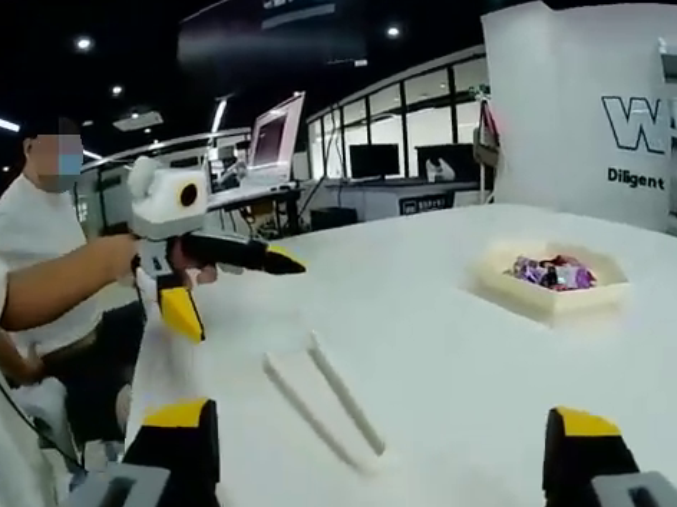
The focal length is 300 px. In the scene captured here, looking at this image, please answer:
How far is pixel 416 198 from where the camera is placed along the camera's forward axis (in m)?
2.266

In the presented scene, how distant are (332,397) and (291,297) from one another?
0.198 meters

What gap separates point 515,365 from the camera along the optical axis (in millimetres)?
195

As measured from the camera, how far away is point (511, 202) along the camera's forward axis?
2356mm

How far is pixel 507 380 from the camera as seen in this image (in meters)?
0.183

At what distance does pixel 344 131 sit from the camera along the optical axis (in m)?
5.551

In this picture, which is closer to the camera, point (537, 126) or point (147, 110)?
point (537, 126)

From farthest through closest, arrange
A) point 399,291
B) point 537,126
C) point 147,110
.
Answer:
1. point 147,110
2. point 537,126
3. point 399,291

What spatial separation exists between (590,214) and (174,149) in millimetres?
6833

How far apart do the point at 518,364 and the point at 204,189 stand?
339 millimetres

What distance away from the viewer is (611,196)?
65.13 inches

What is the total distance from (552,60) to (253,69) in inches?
96.17

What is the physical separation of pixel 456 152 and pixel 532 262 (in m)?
2.901

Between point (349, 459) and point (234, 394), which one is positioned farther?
point (234, 394)

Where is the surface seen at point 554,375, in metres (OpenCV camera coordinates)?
(0.162, 0.092, 0.172)

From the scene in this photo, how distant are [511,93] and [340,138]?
3.897 m

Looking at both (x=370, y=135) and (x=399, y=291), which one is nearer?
(x=399, y=291)

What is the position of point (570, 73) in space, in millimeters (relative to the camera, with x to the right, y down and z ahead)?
(1841, -1575, 1623)

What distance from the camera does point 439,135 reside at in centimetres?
366.8

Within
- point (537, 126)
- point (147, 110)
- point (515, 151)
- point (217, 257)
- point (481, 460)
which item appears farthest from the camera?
point (147, 110)

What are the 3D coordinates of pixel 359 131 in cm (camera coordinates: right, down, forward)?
(33.2, -224.9, 520.7)

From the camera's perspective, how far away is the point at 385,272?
437 mm

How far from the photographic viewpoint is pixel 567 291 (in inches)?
9.23
